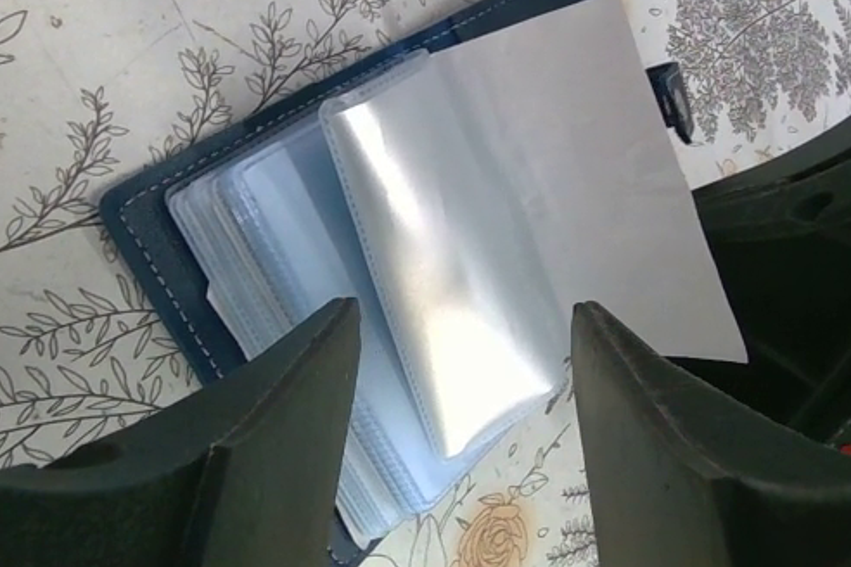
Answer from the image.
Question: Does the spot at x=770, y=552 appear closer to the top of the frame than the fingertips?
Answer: no

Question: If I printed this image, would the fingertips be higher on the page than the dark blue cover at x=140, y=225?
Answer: no

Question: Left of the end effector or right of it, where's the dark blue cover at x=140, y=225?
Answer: left

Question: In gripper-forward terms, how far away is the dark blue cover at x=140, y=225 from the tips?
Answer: about 0.5 in

